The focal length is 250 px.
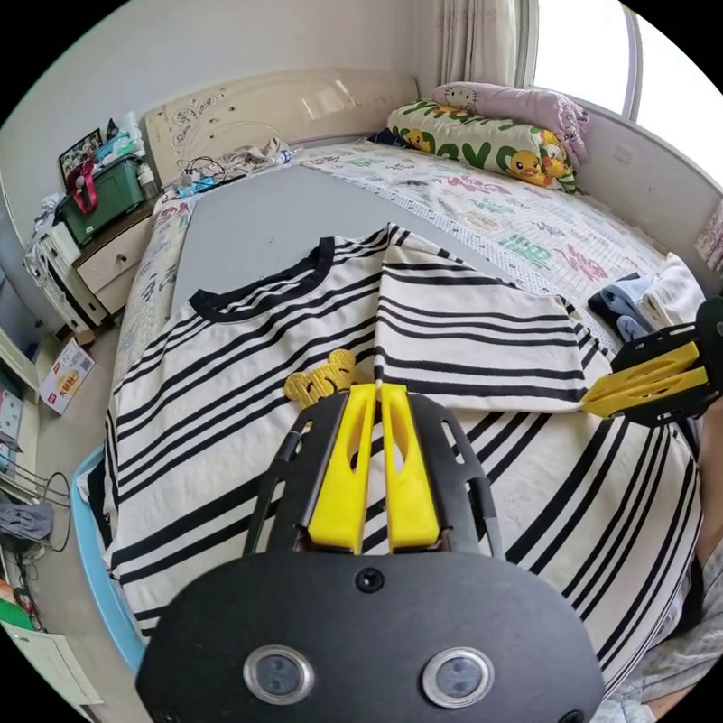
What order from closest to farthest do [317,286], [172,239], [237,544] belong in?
[237,544], [317,286], [172,239]

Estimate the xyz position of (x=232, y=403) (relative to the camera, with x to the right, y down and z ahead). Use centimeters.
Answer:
(-16.1, 5.0, 28.9)

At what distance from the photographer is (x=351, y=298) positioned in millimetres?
376

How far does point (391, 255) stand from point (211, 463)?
40.9cm

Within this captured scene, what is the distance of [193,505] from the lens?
0.702ft

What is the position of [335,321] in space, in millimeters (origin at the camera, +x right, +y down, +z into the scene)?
(-37, -56, 351)

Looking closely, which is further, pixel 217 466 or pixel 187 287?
pixel 187 287

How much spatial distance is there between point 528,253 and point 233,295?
2.133 ft

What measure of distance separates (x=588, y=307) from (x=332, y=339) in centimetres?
50.3

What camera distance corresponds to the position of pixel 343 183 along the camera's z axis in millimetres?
828

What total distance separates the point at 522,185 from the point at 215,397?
1548 mm

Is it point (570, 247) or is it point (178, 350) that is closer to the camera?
point (178, 350)

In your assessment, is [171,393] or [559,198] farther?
[559,198]

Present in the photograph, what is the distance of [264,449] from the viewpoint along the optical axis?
252mm

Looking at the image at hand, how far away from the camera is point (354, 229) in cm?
54.8

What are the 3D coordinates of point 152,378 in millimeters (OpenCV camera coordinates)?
(-342, 21, 331)

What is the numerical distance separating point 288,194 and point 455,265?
738 millimetres

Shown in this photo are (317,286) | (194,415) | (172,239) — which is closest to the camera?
(194,415)

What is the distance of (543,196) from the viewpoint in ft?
2.908

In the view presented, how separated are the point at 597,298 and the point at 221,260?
81.8 cm

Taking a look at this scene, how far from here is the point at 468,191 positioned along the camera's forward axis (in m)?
0.772

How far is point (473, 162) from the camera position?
115.1 cm

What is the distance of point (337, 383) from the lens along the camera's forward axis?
283 mm
